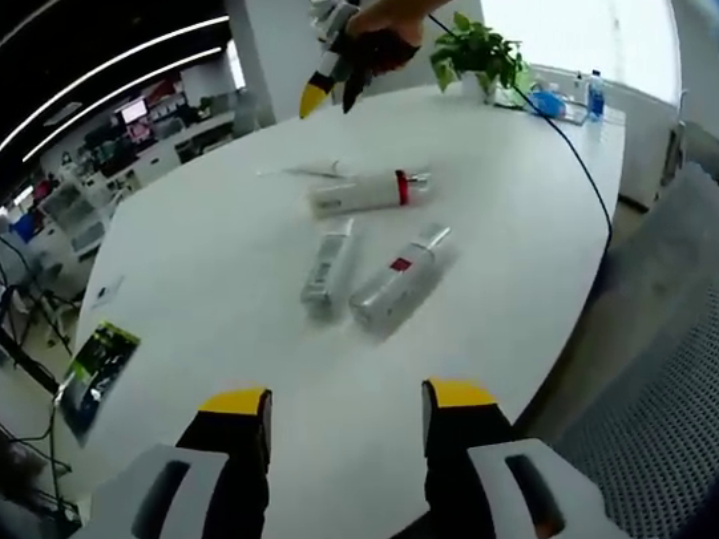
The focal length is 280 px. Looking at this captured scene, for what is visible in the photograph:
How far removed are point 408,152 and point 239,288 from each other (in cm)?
40.3

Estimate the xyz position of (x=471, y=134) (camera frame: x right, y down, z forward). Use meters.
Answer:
(0.258, -0.303, 0.556)

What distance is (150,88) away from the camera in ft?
11.303

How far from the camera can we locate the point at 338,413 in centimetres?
17.3

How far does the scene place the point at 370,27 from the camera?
0.799ft

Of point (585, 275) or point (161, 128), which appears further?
point (161, 128)

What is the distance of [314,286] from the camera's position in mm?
229

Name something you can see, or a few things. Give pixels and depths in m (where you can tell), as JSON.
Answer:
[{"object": "red label", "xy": [402, 264], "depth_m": 0.232}, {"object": "red band", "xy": [403, 189]}, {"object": "round white table", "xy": [221, 283], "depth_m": 0.295}, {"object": "slim grey tube", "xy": [328, 264], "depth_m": 0.245}]

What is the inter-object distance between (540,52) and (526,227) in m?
2.224

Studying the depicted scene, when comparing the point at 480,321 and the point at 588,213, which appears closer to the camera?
the point at 480,321

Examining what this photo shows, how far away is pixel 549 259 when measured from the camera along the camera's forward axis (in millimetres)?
243

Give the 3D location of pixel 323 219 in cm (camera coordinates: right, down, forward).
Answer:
(-4.7, -6.5, 36.2)

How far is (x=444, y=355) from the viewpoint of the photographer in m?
0.194

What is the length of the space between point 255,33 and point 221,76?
11.224 ft

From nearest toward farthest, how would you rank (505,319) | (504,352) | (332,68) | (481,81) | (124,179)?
1. (504,352)
2. (505,319)
3. (332,68)
4. (481,81)
5. (124,179)

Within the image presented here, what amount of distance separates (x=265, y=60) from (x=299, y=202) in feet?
8.562

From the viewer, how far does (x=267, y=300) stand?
26.5 centimetres

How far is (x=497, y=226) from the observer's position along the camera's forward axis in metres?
0.295
